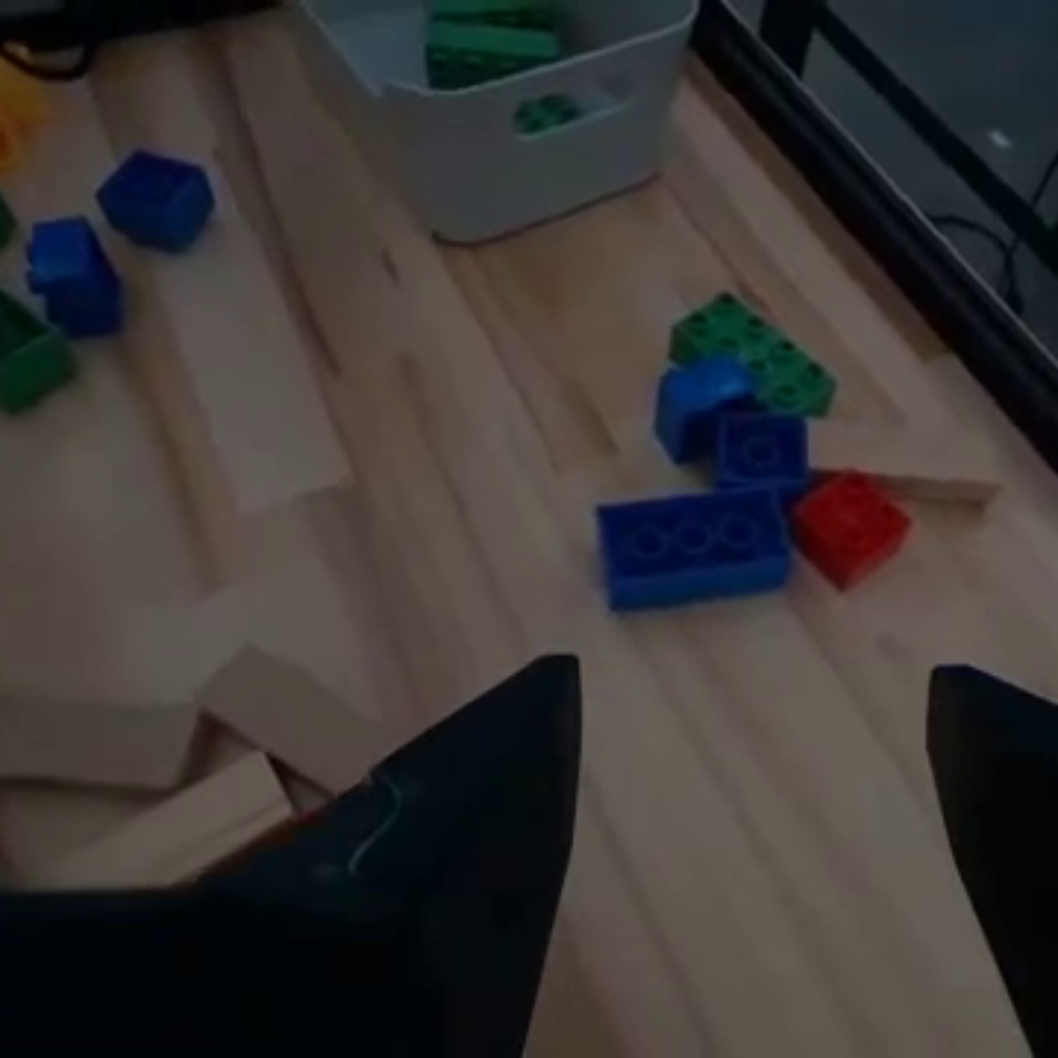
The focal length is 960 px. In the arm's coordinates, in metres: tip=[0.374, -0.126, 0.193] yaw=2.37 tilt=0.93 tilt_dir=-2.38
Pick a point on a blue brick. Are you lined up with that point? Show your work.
Blue brick: pixel (697, 548)
Spot straight below the gripper: (675, 967)
Gap right in the image ≈ 0.006 m
Gap up in the image ≈ 0.130 m
Image right, in the arm's axes = (cos(yaw), sin(yaw)) = (cos(2.37), sin(2.37)) = (-0.717, 0.697)
Image up, in the arm's axes = (-sin(yaw), cos(yaw)) = (-0.697, -0.717)
Move = gap right * image right + gap up * image up = 0.006 * (-0.717, 0.697) + 0.130 * (-0.697, -0.717) = (-0.095, -0.089) m
Target = tip + move = (0.374, -0.126) + (-0.095, -0.089) = (0.279, -0.215) m
Length of the move = sqrt((-0.095)^2 + (-0.089)^2) = 0.130 m
Lined up (within 0.02 m)? 0.130 >= 0.02, so no
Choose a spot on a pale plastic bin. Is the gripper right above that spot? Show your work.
Pale plastic bin: pixel (486, 177)
Spot straight below the gripper: (675, 967)
Gap right in the image ≈ -0.081 m
Gap up in the image ≈ 0.294 m
Image right, in the arm's axes = (cos(yaw), sin(yaw)) = (cos(2.37), sin(2.37)) = (-0.717, 0.697)
Image up, in the arm's axes = (-sin(yaw), cos(yaw)) = (-0.697, -0.717)
Move = gap right * image right + gap up * image up = -0.081 * (-0.717, 0.697) + 0.294 * (-0.697, -0.717) = (-0.147, -0.267) m
Target = tip + move = (0.374, -0.126) + (-0.147, -0.267) = (0.227, -0.393) m
Length of the move = sqrt((-0.147)^2 + (-0.267)^2) = 0.305 m
Lined up (within 0.02 m)? 0.305 >= 0.02, so no
